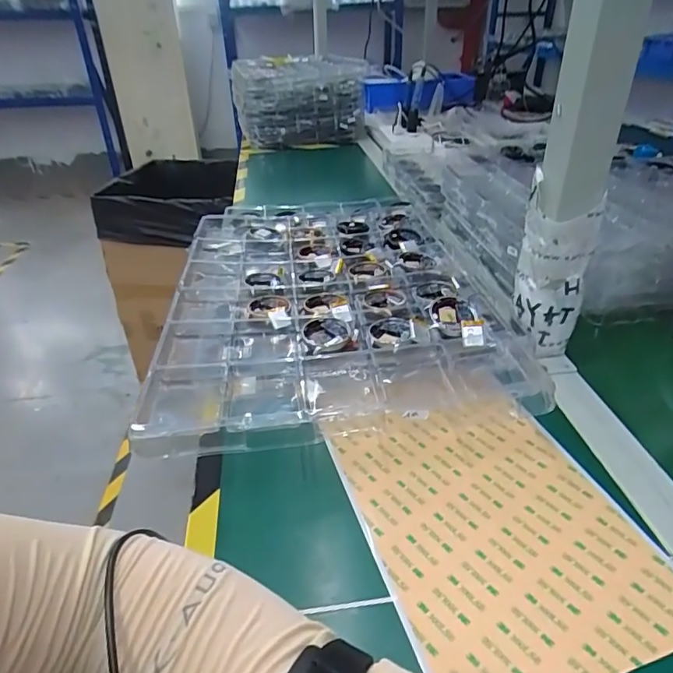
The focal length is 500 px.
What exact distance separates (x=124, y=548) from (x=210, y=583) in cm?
4.9

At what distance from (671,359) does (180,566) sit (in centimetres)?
50.6

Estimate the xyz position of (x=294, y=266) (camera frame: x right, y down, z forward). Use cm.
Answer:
(-5.1, -8.5, 60.4)

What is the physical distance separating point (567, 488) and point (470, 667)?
0.145m

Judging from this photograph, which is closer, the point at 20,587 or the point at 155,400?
the point at 20,587

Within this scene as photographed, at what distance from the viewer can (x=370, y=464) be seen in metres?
0.379

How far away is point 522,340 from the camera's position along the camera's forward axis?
44.0cm

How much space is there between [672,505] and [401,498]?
0.198 metres

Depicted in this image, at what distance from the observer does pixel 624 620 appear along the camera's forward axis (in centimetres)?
27.8

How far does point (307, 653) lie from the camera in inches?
8.64

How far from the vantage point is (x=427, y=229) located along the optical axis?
0.674 metres

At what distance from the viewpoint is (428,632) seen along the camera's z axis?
0.276m

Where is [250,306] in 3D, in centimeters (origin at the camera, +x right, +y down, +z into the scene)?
(-8.8, -3.1, 51.2)

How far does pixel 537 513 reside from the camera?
13.31 inches

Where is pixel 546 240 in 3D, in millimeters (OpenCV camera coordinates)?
(175, -80, 420)

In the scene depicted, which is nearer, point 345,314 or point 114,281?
point 345,314

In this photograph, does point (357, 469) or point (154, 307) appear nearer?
point (357, 469)

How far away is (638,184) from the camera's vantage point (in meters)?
0.692

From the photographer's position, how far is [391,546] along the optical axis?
0.320 meters

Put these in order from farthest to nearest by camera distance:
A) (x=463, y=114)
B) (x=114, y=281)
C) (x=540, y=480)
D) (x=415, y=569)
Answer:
(x=114, y=281)
(x=463, y=114)
(x=540, y=480)
(x=415, y=569)

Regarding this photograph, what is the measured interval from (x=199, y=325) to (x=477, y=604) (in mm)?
323

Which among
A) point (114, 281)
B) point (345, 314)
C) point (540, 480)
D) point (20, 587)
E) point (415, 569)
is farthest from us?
point (114, 281)

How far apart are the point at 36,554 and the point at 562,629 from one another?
26.8cm
